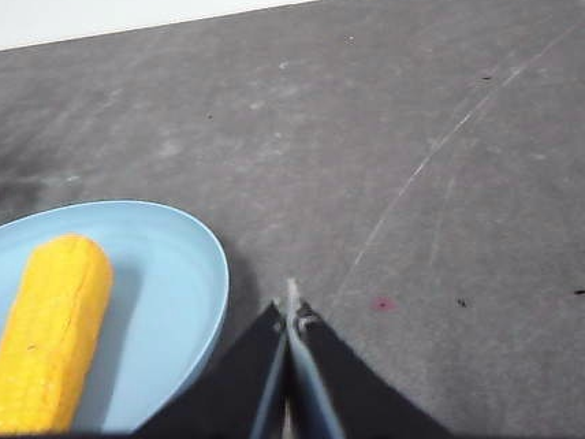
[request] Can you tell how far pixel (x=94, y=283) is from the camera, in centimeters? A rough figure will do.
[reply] 31 cm
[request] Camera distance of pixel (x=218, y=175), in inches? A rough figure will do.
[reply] 17 in
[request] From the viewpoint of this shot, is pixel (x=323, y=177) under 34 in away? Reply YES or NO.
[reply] YES
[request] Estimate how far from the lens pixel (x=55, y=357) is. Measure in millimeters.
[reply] 261 mm
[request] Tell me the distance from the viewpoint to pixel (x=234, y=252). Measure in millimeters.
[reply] 356 mm
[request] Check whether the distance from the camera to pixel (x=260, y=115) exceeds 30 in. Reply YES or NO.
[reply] NO
